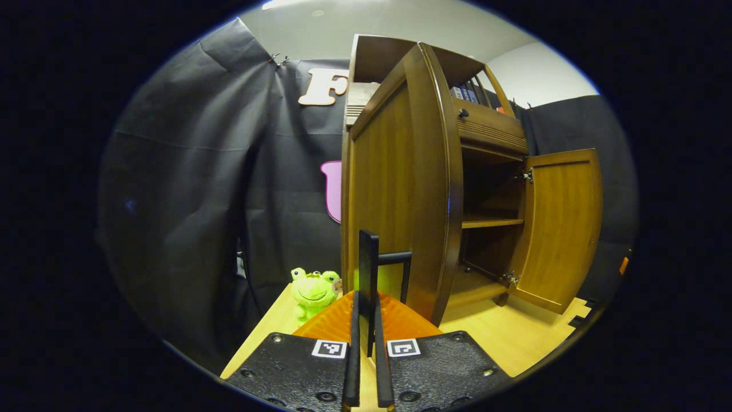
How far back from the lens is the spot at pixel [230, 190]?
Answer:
0.443 m
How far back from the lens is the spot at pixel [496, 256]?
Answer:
0.551 m
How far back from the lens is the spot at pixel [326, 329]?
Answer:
0.075 m
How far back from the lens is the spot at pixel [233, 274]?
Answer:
0.499 m
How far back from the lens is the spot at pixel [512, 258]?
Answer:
0.455 m
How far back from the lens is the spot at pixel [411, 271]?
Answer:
0.136 m
